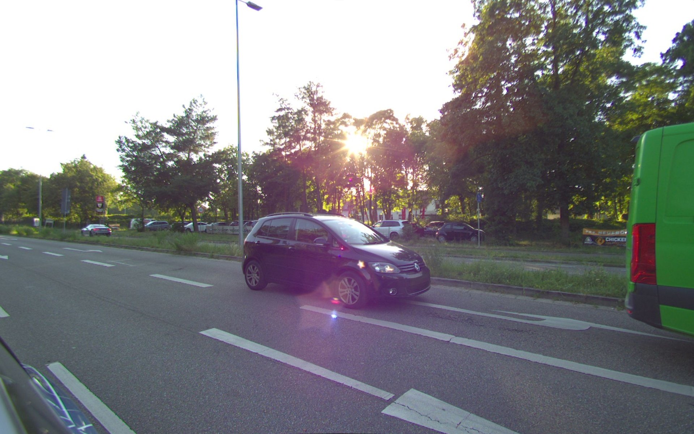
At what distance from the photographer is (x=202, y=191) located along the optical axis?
37127 mm

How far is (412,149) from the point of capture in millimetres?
46650

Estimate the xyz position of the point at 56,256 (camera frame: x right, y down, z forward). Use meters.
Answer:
(-12.56, 1.74, 15.89)

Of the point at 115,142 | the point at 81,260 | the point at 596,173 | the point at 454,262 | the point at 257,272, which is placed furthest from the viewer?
the point at 115,142

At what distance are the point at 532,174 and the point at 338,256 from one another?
1648 cm

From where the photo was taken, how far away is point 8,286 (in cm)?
850

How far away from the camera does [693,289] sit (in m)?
3.17

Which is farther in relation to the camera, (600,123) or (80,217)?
(80,217)

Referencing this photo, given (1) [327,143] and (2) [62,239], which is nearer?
(2) [62,239]

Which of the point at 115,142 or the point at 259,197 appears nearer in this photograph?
the point at 115,142

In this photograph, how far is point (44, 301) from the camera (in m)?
6.80

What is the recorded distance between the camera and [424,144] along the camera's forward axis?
46907mm

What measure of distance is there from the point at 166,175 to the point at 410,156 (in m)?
28.4

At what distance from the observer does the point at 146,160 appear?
37.2 m

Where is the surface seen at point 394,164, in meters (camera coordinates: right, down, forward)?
(7.09, -6.70, 48.19)

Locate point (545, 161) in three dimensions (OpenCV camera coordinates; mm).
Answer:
(11211, -2925, 19866)

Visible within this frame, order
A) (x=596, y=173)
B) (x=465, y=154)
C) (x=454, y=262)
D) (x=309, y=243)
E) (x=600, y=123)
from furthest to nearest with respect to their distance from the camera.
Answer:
(x=465, y=154) → (x=596, y=173) → (x=600, y=123) → (x=454, y=262) → (x=309, y=243)

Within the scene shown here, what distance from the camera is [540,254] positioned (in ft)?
54.9

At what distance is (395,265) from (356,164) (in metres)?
41.5

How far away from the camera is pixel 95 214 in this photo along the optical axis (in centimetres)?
6084

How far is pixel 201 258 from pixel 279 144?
159 feet

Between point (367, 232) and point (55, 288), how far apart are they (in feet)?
23.3

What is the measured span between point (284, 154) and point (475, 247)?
3636 cm
